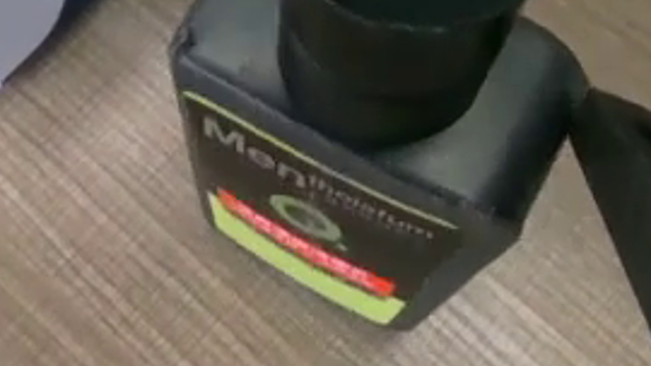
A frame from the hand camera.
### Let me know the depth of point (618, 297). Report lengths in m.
about 0.222 meters

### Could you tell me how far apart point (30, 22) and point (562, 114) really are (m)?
about 0.146 meters

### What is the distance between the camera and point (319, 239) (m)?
about 0.162 meters

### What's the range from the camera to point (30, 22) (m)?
about 0.209 meters

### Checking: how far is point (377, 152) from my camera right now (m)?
about 0.122 meters

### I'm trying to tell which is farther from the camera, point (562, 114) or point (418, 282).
point (418, 282)

